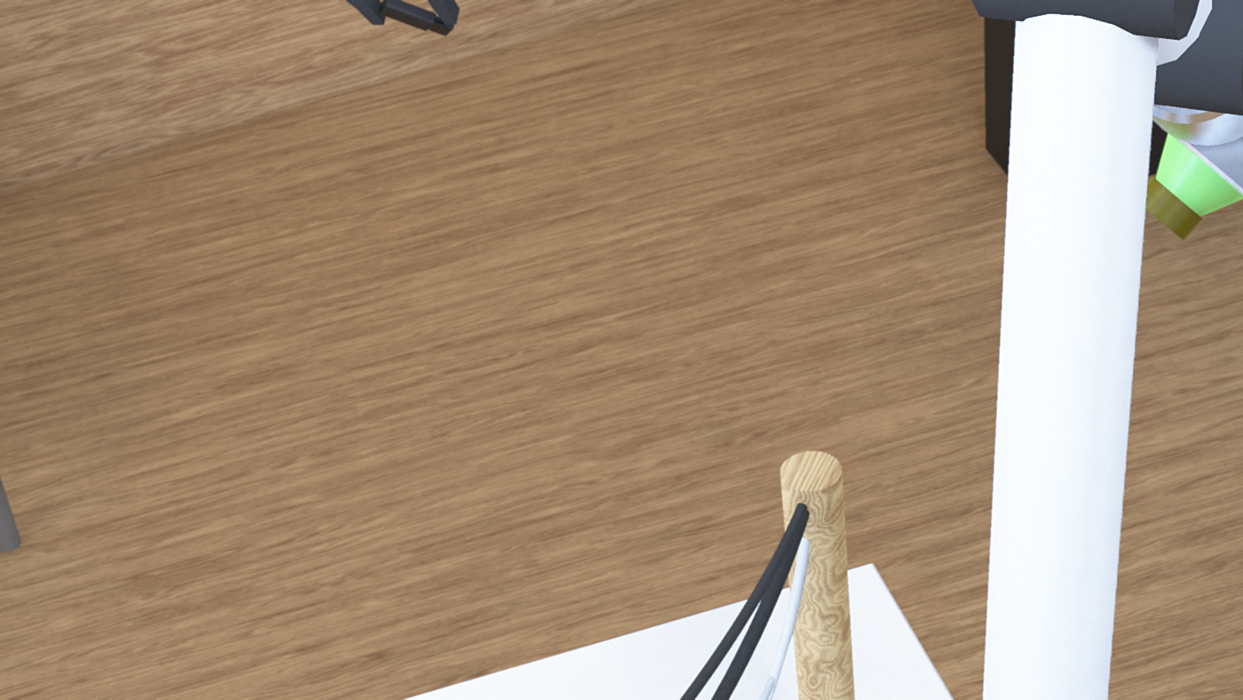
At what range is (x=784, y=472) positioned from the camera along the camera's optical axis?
1203 mm

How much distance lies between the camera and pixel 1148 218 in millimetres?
3099

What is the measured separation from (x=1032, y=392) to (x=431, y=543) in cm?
195.8

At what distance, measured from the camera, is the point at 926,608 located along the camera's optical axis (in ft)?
8.554

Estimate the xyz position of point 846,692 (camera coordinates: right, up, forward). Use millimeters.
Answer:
(113, -172, 1278)

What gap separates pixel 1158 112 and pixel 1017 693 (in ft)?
0.721

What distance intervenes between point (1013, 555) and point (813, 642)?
384mm

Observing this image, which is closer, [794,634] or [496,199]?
[794,634]

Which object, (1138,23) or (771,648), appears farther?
(771,648)

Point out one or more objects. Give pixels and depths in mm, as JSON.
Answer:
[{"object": "plug", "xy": [414, 16], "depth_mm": 1445}]

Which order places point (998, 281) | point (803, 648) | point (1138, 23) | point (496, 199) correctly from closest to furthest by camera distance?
point (1138, 23), point (803, 648), point (998, 281), point (496, 199)

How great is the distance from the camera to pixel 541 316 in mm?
3064

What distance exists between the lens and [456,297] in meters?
3.112

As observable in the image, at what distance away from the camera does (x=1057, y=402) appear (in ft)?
2.758

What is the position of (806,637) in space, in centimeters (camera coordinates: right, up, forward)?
(9.1, -14.1, 125.2)

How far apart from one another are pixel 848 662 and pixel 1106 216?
501mm

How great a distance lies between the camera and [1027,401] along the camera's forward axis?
846mm

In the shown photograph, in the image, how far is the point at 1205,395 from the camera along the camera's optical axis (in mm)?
2829
